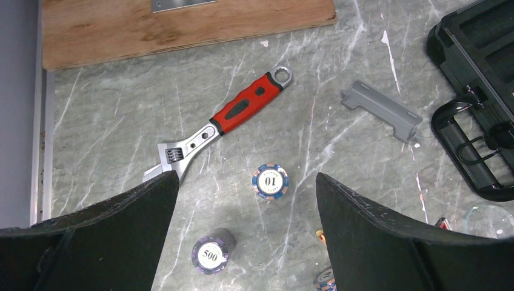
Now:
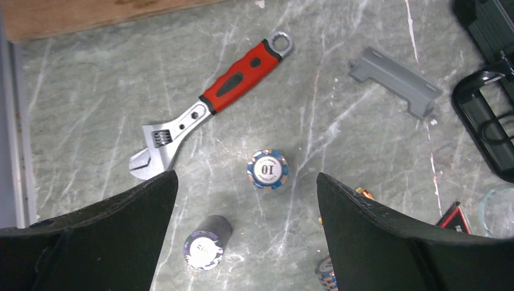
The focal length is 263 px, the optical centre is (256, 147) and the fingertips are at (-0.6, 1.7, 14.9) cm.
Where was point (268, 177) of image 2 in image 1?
[271, 188]
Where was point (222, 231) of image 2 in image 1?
[227, 240]
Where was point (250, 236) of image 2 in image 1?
[252, 248]
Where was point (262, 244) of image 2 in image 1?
[263, 257]
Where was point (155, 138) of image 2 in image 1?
[168, 155]
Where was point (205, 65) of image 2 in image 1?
[215, 93]
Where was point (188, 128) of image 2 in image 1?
[199, 147]
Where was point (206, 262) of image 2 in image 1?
[212, 266]
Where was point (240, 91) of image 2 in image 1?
[246, 115]
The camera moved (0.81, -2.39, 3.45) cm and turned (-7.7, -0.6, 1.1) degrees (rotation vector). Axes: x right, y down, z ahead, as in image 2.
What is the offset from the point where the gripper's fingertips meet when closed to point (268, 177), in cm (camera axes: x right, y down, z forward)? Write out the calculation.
Same point in image 1: (271, 188)
Lens distortion: small
Corrected for the turn = (271, 188) rotated by (7.7, 0.6, -1.1) degrees = (274, 152)
Disparity in y = 152 - 177 = -25 px
Pixels from centre = 152 - 147 = 5 px
Depth = (focal length × move down - pixels from centre × move ahead) / disparity = (263 × (-2.39) - 5 × 3.45) / (-25) = (-628.57 - 17.25) / (-25) = -645.82 / (-25) = 25.8 cm
Right of the camera = (x - centre x) × depth / focal length = (268 - 256) × 25.8 / 263 = 1.2 cm
Down from the camera = (y - centre y) × depth / focal length = (177 - 147) × 25.8 / 263 = 2.9 cm
From the fingertips = (right, down, depth) - fingertips = (1.2, 2.9, 25.8) - (-0.6, 1.7, 14.9) = (1.8, 1.2, 10.9) cm
If I closed now, would that point be between the fingertips? no
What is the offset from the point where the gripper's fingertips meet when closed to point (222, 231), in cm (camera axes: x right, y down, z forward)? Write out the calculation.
Same point in image 1: (227, 240)
Lens distortion: small
Corrected for the turn = (227, 240) rotated by (7.7, 0.6, -1.1) degrees = (232, 202)
Disparity in y = 202 - 231 = -29 px
Pixels from centre = 202 - 147 = 55 px
Depth = (focal length × move down - pixels from centre × move ahead) / disparity = (263 × (-2.39) - 55 × 3.45) / (-29) = (-628.57 - 189.75) / (-29) = -818.32 / (-29) = 28.2 cm
Right of the camera = (x - centre x) × depth / focal length = (222 - 256) × 28.2 / 263 = -3.6 cm
Down from the camera = (y - centre y) × depth / focal length = (231 - 147) × 28.2 / 263 = 9.0 cm
From the fingertips = (right, down, depth) - fingertips = (-3.6, 9.0, 28.2) - (-0.6, 1.7, 14.9) = (-3.0, 7.3, 13.3) cm
If I closed now, would that point be between the fingertips? no
